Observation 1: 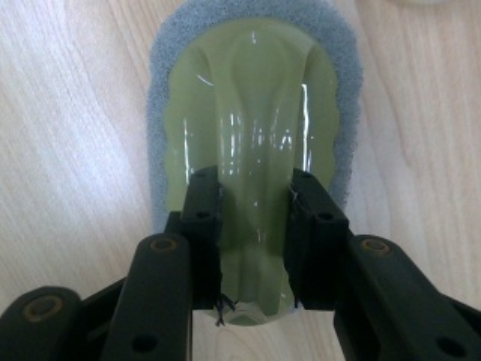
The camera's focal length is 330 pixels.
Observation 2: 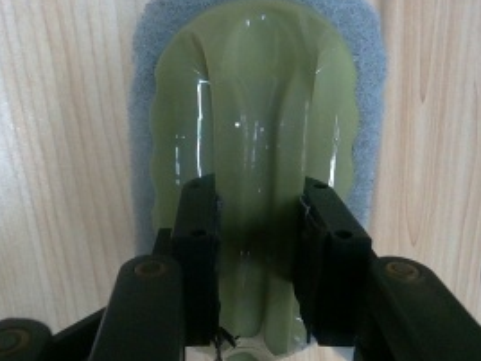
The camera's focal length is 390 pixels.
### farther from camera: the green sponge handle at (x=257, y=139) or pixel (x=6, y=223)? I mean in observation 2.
Pixel (x=6, y=223)

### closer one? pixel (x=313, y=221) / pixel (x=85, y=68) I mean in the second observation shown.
Pixel (x=313, y=221)

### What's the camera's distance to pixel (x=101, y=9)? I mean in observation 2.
About 15.8 cm

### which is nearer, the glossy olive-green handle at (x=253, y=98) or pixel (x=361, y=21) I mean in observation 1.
The glossy olive-green handle at (x=253, y=98)

